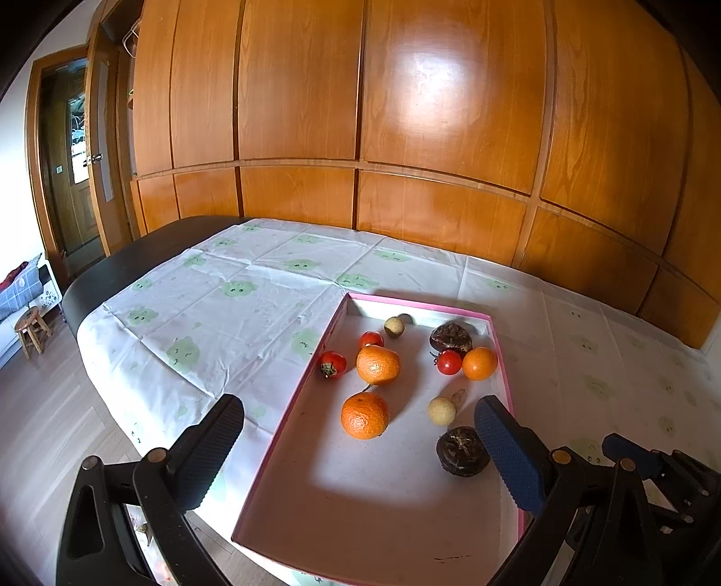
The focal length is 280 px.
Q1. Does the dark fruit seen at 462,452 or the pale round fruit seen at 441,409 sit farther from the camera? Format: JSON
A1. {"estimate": "pale round fruit"}

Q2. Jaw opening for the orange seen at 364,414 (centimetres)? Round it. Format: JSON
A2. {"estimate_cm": 4}

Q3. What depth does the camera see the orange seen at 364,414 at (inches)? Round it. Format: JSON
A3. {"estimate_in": 8}

